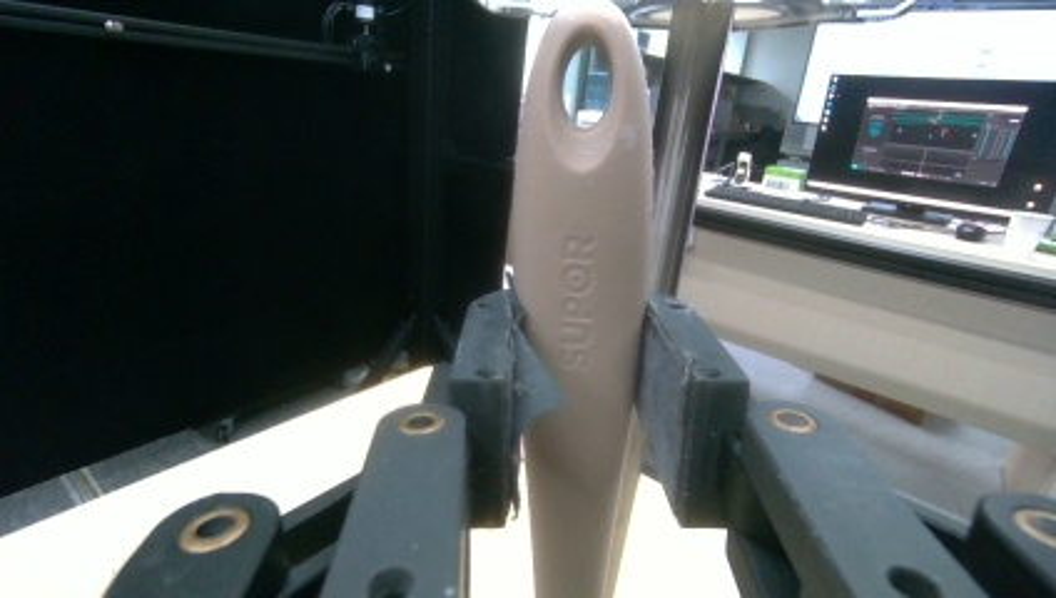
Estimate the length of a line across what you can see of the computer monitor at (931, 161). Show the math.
Physical span ≈ 34.8 cm
Edge pixels: (930, 208), (935, 81)
Span in the image = √((935 - 930)² + (208 - 81)²) = 127 px
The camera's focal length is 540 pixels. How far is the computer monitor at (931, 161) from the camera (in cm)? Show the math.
Distance from the camera = focal length × physical span / span in the image = 540 × 34.8 / 127 = 148.0 cm
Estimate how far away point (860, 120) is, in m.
1.603
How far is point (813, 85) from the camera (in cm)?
364.4
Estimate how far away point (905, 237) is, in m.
1.273
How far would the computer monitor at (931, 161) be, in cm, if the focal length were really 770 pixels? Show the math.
Distance from the camera = focal length × physical span / span in the image = 770 × 34.8 / 127 = 211.0 cm
